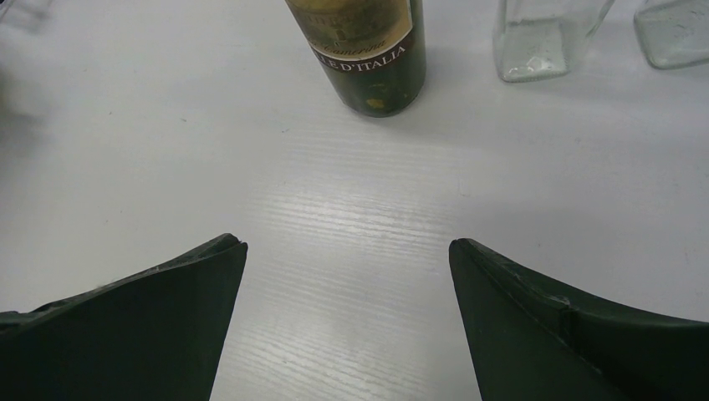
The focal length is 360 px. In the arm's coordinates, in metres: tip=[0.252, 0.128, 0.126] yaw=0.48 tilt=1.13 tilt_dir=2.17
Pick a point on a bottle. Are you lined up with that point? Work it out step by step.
Bottle: at (363, 33)
Going straight down, the gripper lands at: (389, 263)
Gap right in the picture ≈ 0.005 m (measured in the arm's xy plane; from this camera angle, the point appears left of the landing spot)
Gap up in the picture ≈ 0.111 m
Picture right, in the arm's axes = (cos(yaw), sin(yaw)) = (cos(0.48), sin(0.48)) = (0.887, 0.462)
Picture up, in the arm's axes = (-sin(yaw), cos(yaw)) = (-0.462, 0.887)
Move = gap right × picture right + gap up × picture up = 0.005 × (0.887, 0.462) + 0.111 × (-0.462, 0.887) = (-0.047, 0.101) m
New position = tip + move = (0.252, 0.128) + (-0.047, 0.101) = (0.205, 0.229) m
Distance to move = √((-0.047)² + 0.101²) = 0.111 m
Lined up (within 0.02 m)? 0.111 ≥ 0.02, so no
